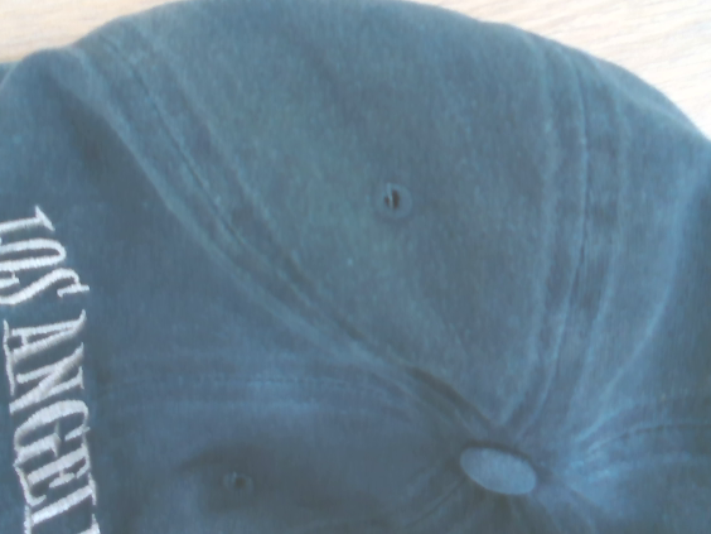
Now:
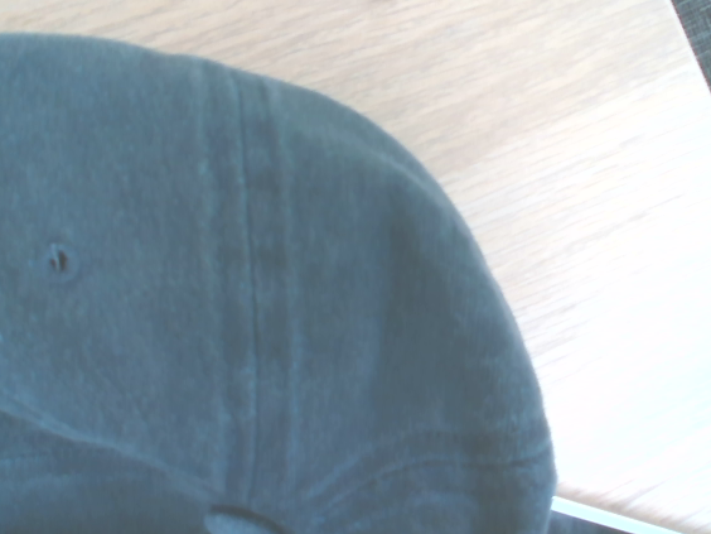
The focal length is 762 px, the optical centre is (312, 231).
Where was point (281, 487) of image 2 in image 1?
[561, 430]
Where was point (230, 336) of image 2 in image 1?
[550, 283]
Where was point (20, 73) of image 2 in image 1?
[373, 28]
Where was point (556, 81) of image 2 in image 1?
out of view
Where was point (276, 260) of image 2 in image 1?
[604, 218]
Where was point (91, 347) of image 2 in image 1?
[424, 278]
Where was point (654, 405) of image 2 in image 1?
out of view
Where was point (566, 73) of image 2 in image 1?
out of view
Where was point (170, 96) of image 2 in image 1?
[512, 59]
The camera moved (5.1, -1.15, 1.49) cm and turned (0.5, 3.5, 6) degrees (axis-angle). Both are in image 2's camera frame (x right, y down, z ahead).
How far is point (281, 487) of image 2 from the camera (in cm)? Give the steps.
Same point in image 1: (561, 430)
Lens distortion: small
Without the rotation = (561, 430) rotated by (-0.5, -3.5, -6) degrees = (530, 409)
Shift in x = 530 - 281 = 249 px
Pixels from centre = 530 - 312 = 218 px
Depth = (focal length * move right - pixels from centre * move ahead) / shift = (762 * 5.1 - 218 * 1.49) / 249 = (3886.2 - 324.82) / 249 = 3561.38 / 249 = 14.3 cm
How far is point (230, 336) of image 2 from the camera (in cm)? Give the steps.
Same point in image 1: (550, 283)
Lens distortion: small
Without the rotation = (550, 283) rotated by (-0.5, -3.5, -6) degrees = (504, 266)
Shift in x = 504 - 230 = 274 px
Pixels from centre = 504 - 312 = 192 px
Depth = (focal length * move right - pixels from centre * move ahead) / shift = (762 * 5.1 - 192 * 1.49) / 274 = (3886.2 - 286.08) / 274 = 3600.12 / 274 = 13.1 cm
